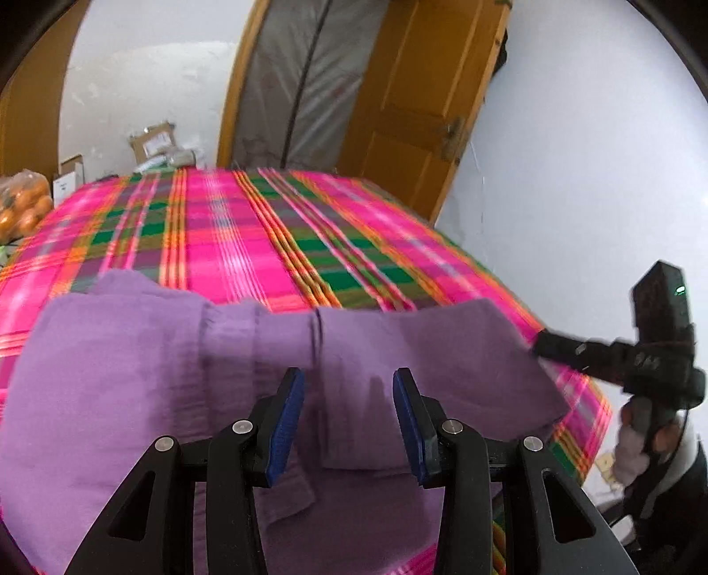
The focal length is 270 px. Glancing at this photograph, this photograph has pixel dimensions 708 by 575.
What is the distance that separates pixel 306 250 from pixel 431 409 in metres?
0.263

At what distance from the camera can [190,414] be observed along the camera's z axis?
116 millimetres

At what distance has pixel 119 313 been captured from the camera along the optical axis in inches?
5.32

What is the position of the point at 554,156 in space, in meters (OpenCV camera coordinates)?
(0.716, -0.529, 0.676)

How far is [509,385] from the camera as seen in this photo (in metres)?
0.191

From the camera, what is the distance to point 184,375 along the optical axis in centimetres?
12.5

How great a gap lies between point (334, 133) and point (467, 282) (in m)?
1.673

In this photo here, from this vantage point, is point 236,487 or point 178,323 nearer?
point 236,487

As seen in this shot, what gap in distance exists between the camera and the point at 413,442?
3.01 inches

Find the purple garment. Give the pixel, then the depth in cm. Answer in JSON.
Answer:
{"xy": [213, 376], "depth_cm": 13.2}

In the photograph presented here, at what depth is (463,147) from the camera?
0.860m

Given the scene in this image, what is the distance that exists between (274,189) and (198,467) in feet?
1.626

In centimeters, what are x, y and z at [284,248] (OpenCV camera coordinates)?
(-7.8, -6.6, 30.6)

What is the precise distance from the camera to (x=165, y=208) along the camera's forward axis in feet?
1.042

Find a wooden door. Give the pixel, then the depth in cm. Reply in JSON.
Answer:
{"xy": [425, 101], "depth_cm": 94.1}

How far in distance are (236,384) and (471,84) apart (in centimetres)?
115.4

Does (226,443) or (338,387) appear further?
(338,387)

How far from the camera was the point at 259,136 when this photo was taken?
4.528 feet

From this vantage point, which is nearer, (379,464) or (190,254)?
(379,464)
